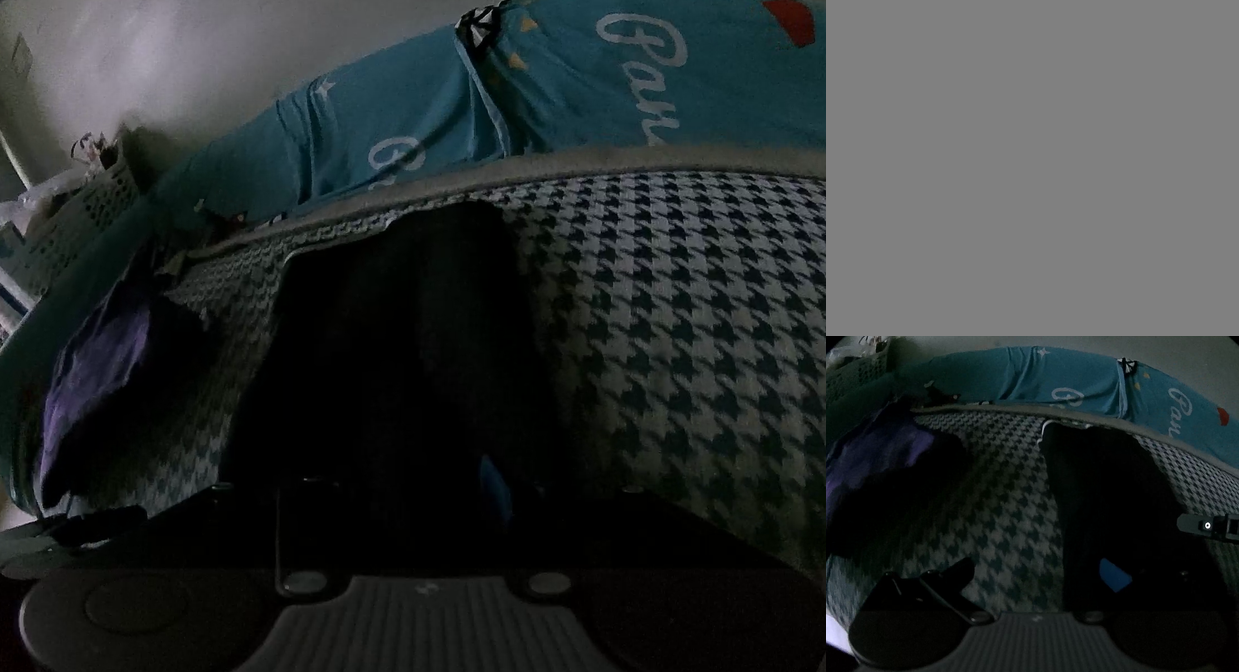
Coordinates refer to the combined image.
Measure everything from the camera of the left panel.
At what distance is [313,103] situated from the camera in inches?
18.04

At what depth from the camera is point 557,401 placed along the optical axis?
0.199m

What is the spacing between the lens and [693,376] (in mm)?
170

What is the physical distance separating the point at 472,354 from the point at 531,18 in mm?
344

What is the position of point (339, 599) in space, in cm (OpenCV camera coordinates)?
(-1.1, 3.8, 5.1)

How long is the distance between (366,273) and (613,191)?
0.210 meters

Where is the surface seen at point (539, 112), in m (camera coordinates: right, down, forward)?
(0.118, -0.216, 0.345)

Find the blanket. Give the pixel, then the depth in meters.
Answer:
(702,321), 0.185 meters

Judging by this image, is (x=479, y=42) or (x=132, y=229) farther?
(x=132, y=229)

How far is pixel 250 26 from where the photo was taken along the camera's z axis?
0.473m

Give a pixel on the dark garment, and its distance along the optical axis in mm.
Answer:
(389, 338), 253 mm

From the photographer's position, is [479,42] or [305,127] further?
[305,127]

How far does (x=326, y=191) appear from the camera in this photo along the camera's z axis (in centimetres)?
51.5

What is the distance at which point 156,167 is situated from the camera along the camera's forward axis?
75.9 centimetres

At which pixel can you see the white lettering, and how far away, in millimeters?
(641, 41), 261 millimeters

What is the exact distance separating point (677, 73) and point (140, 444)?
2.017 feet

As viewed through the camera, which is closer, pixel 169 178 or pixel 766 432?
pixel 766 432

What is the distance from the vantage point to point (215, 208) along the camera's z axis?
2.075 feet

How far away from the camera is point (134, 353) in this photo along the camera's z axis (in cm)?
34.8

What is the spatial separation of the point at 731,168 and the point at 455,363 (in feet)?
0.993
